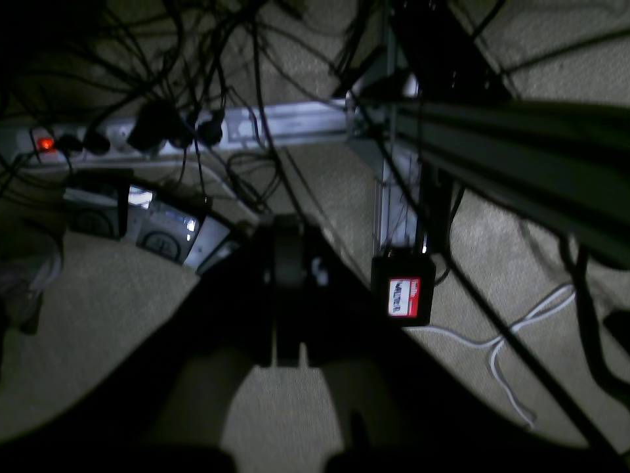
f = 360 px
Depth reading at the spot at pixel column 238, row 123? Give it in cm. Maybe 51.4 centimeters.
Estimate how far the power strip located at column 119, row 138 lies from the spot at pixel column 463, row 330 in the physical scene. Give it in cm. ~72.9 centimeters
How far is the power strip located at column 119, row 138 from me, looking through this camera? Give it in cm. It's about 49.3 centimeters away.
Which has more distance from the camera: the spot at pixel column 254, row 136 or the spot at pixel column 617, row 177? The spot at pixel column 254, row 136 is farther.
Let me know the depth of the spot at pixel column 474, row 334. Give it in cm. Maybe 76.9 centimeters.
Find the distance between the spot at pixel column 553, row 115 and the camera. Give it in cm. The camera is 20.3 centimeters from the spot at pixel column 553, row 115.
